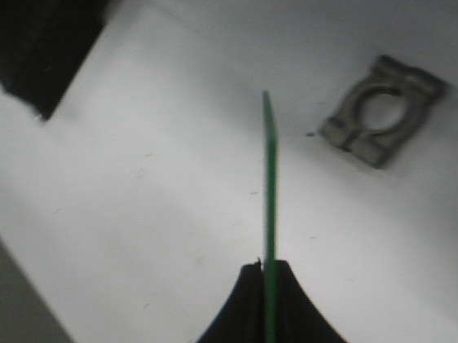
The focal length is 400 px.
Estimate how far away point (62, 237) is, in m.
0.313
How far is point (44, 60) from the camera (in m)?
0.320
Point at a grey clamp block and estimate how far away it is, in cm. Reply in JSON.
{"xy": [392, 78], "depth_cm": 21.3}
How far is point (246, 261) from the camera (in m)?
0.244
